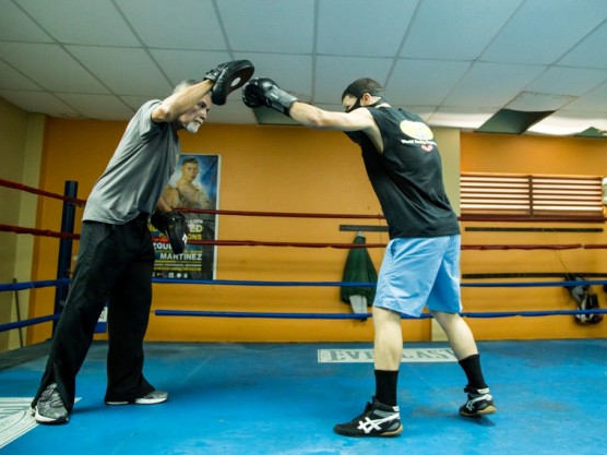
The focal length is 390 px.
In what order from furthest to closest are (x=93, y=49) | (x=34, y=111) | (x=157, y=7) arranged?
(x=34, y=111) → (x=93, y=49) → (x=157, y=7)

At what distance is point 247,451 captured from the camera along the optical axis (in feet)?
3.77

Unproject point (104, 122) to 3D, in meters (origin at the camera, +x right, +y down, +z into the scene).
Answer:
(-1.95, -1.03, 3.93)

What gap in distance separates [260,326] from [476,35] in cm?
289

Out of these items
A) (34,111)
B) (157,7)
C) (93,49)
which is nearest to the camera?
(157,7)

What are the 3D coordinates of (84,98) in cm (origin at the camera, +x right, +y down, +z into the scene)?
(-186, -110, 341)

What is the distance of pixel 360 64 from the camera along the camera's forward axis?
9.11ft

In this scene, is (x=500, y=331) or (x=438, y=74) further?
(x=500, y=331)

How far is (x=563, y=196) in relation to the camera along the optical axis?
409 centimetres

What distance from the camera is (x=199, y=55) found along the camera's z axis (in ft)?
8.94

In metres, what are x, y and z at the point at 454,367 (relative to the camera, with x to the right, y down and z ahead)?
(0.87, 0.80, 2.22)

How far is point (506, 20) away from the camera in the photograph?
224cm

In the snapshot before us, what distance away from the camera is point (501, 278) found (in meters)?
3.85

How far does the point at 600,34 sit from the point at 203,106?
2.43m

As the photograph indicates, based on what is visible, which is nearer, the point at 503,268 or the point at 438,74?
the point at 438,74

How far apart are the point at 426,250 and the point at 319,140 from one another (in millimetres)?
2792

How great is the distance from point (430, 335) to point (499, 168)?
1.88 metres

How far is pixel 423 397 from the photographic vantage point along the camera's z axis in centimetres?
168

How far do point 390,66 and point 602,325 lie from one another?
3443mm

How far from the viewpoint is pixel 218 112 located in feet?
12.0

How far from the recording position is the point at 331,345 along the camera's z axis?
3.13m

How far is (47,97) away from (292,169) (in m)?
2.19
